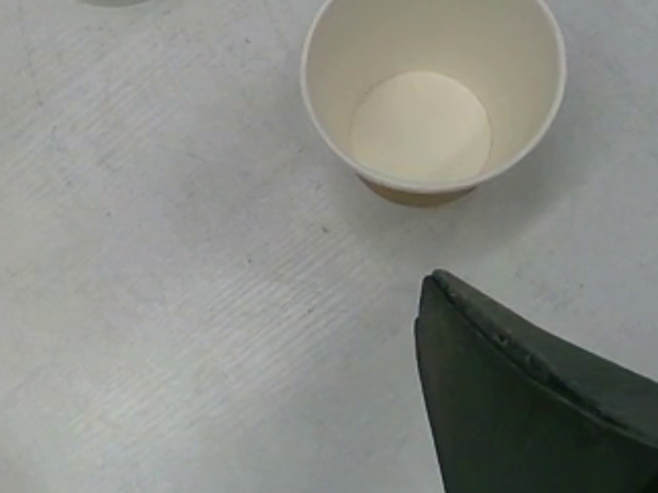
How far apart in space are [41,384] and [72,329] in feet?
0.094

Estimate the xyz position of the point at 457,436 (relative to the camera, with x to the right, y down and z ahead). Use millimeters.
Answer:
(19, 28, 126)

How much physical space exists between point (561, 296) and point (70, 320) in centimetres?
21.6

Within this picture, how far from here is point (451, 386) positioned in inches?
5.10

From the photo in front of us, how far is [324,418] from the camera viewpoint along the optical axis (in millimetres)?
349

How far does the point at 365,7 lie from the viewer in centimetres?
30.1

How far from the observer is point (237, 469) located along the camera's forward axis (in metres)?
0.348

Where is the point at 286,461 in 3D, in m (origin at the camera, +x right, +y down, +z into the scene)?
(-0.019, 0.091, 0.347)

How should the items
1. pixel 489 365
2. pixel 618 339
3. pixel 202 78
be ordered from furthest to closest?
pixel 202 78 → pixel 618 339 → pixel 489 365

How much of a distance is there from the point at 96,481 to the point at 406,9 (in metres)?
0.241

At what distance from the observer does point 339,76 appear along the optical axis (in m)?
0.322

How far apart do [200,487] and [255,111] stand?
170mm

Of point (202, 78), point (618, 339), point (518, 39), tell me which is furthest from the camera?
point (202, 78)

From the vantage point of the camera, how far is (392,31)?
0.329 meters

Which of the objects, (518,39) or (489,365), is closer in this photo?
(489,365)

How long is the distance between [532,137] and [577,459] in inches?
8.20

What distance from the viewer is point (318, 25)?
28.3 centimetres

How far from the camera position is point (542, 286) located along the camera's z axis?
13.78 inches

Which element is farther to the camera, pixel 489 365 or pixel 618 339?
pixel 618 339

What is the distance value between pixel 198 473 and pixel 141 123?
6.39 inches

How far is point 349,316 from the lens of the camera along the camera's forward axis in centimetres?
35.4

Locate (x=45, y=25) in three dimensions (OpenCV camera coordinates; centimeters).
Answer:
(-14.3, -11.2, 38.6)

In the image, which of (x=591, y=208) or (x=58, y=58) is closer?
(x=591, y=208)
